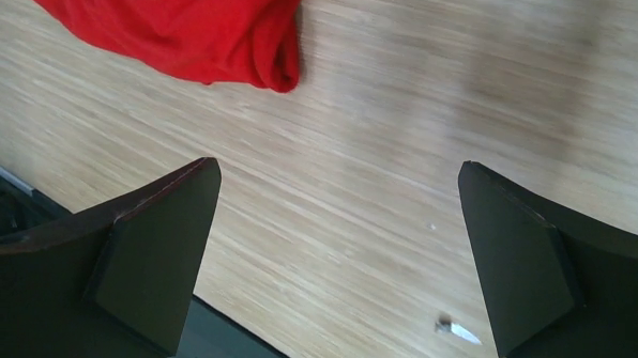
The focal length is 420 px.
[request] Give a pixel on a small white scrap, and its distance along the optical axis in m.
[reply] (460, 330), 0.22 m
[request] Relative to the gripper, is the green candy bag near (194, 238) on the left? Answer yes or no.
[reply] I can't tell, because I don't see any green candy bag.
